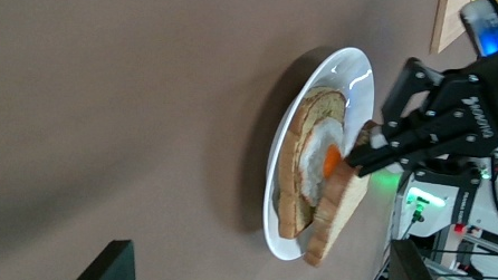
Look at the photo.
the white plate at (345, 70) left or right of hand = right
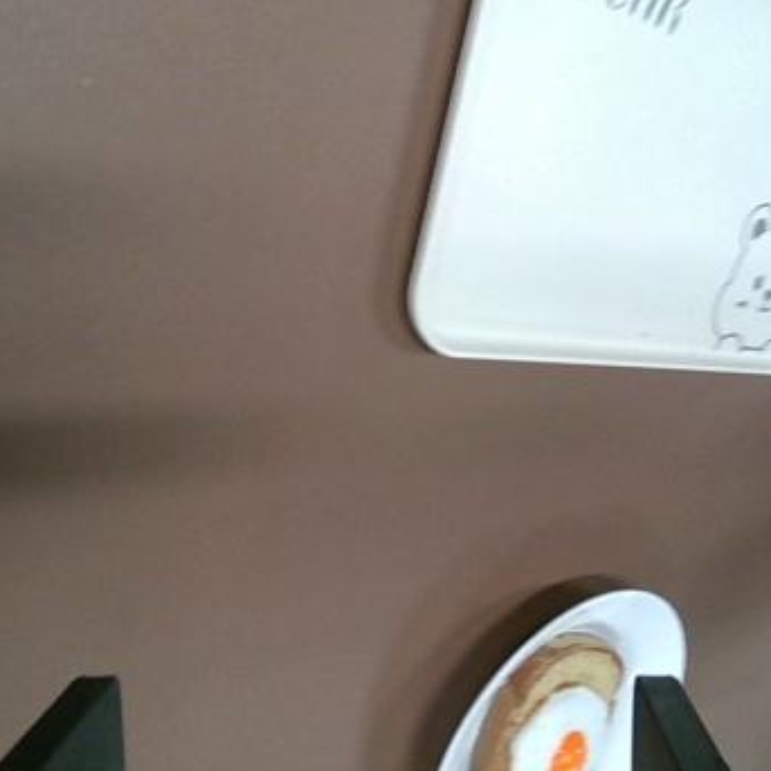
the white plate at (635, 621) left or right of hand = right
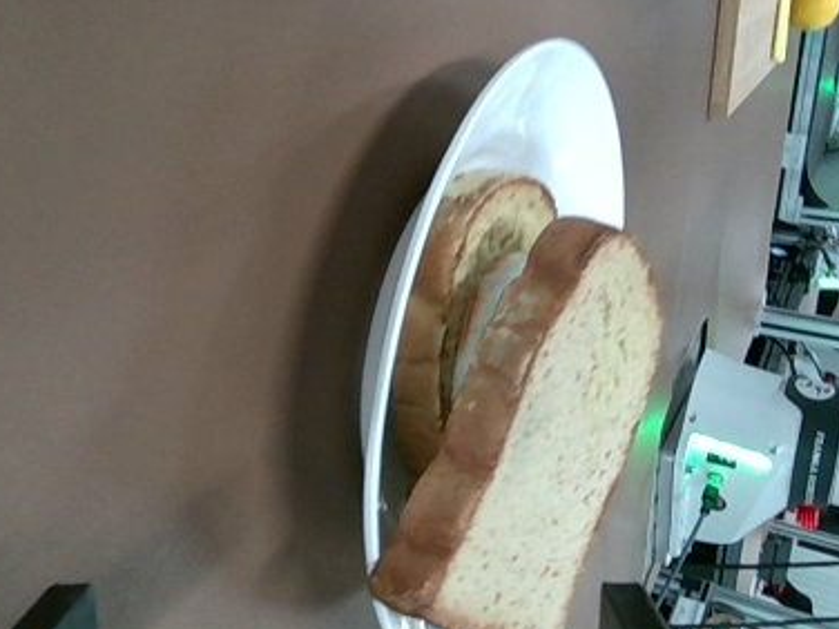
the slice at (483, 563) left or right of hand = right
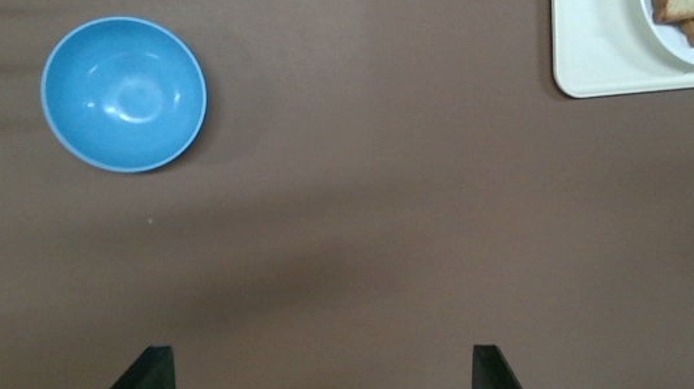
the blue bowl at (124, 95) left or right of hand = left
